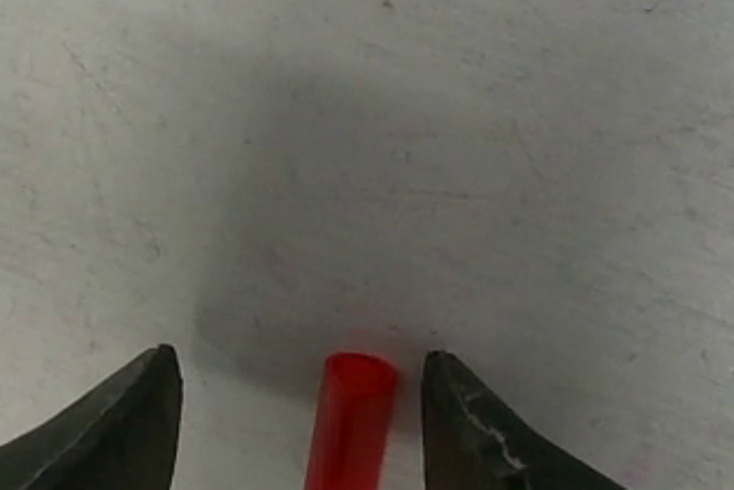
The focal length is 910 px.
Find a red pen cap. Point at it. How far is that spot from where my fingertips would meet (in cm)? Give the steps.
Where the fingertips would meet: at (298, 375), depth ≈ 14.9 cm
Red pen cap: at (361, 386), depth ≈ 14.8 cm
Forward = object depth − fingertip depth = 14.8 − 14.9 = -0.1 cm
Right of the fingertips ≈ 1.0 cm
Down from the fingertips ≈ 0.2 cm
Total distance = √(forward² + right² + down²) = √((-0.1)² + 1.0² + 0.2²) = 1.0 cm
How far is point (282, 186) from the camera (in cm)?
14.4
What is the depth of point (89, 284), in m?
0.164
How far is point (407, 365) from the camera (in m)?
0.151
